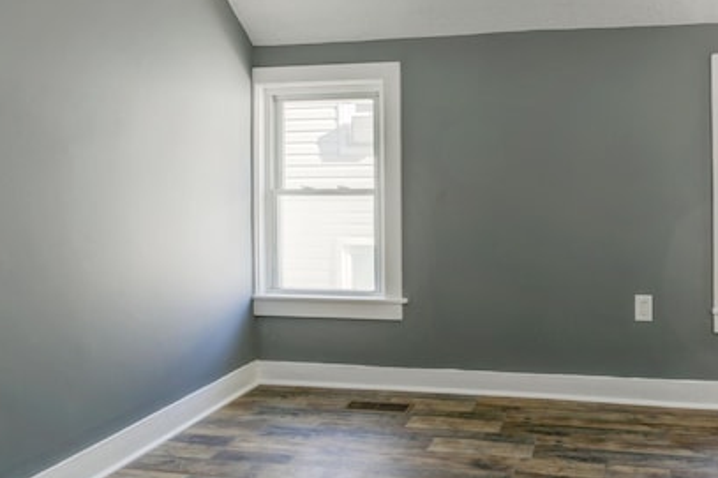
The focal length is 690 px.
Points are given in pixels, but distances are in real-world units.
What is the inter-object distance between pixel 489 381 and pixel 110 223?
2058mm

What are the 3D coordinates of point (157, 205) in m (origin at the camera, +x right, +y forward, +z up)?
(-0.88, 3.19, 0.15)

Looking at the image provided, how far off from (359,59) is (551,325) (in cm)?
178

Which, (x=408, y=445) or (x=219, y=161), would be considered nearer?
(x=408, y=445)

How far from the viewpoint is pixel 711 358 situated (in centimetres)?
339

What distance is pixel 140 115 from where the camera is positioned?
3.06 m

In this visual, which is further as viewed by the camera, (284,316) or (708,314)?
(284,316)

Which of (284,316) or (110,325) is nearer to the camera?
(110,325)

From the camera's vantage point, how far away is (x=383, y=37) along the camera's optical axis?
12.3 ft

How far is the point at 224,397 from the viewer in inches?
148

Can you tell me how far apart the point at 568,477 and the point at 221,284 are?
1.97 m

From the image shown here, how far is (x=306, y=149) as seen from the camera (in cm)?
402

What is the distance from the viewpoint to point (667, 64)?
10.9 feet

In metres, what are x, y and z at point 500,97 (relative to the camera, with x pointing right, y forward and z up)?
(0.75, 3.60, 0.75)

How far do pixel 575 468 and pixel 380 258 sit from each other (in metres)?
1.61

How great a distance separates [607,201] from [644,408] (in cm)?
105

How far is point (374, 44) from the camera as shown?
12.4ft

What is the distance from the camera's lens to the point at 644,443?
116 inches

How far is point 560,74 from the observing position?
350 cm

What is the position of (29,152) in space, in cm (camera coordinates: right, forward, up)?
(-113, 253, 30)

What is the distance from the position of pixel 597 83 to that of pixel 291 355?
225 cm
